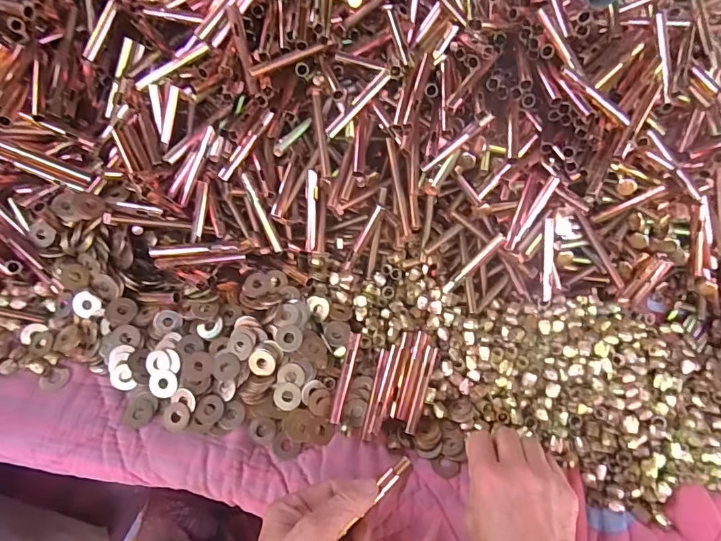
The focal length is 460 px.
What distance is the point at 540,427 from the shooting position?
41.7 cm

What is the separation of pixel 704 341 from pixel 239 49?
0.594 m

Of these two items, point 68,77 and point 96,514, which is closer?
point 68,77

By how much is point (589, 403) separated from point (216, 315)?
35.8 centimetres

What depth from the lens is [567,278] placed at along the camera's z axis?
0.517 m

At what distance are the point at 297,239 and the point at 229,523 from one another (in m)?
0.276

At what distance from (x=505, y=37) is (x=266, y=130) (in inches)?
10.26

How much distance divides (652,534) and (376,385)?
26.4cm

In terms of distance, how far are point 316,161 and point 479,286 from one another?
21.7cm

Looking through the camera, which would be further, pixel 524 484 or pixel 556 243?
pixel 556 243

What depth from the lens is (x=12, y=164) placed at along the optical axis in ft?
1.432

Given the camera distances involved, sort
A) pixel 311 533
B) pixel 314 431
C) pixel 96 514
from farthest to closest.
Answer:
pixel 96 514 > pixel 314 431 > pixel 311 533

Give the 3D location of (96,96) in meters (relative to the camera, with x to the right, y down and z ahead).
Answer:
(-0.279, -0.185, 0.485)

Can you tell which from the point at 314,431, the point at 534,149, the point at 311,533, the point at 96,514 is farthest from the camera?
the point at 96,514

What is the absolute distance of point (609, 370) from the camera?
1.382 ft

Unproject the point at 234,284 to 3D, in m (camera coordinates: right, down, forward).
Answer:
(-0.133, 0.015, 0.483)

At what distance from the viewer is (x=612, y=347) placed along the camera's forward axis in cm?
43.4

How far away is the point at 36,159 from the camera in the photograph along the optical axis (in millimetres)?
442

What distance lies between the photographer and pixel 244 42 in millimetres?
447

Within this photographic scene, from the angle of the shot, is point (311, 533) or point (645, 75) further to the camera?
point (645, 75)

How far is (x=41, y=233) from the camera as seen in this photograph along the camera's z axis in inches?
17.56

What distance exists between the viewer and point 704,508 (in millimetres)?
393

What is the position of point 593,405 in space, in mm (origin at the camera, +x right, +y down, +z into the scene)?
(213, 124, 419)
